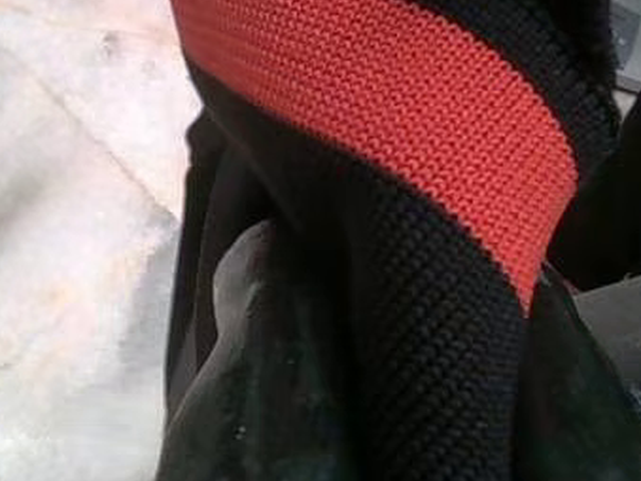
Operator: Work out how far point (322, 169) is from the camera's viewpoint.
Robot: 6.3 cm
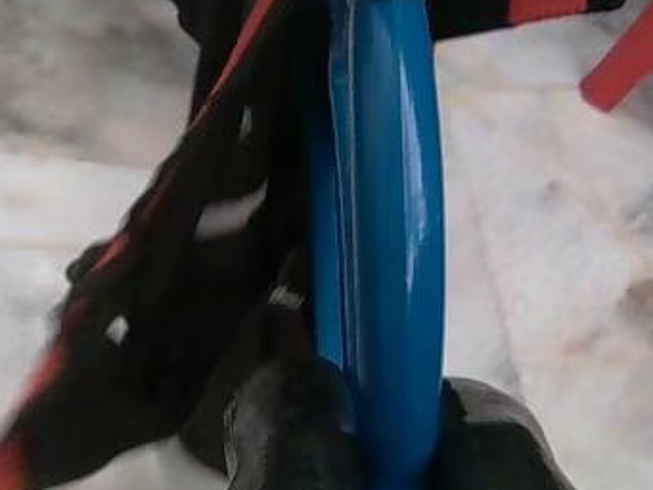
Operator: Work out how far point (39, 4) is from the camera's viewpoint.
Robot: 101.4 cm
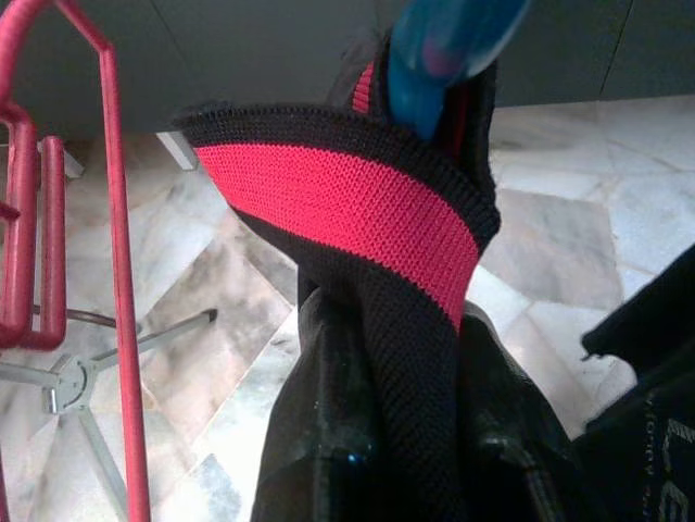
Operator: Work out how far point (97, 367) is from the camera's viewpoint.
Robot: 65.5 cm
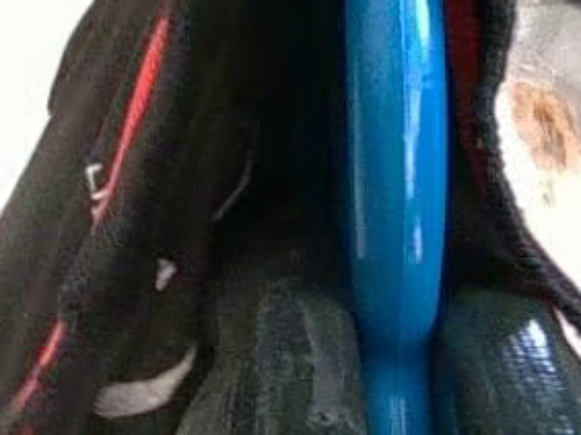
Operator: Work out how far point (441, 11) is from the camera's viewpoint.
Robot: 6.9 cm
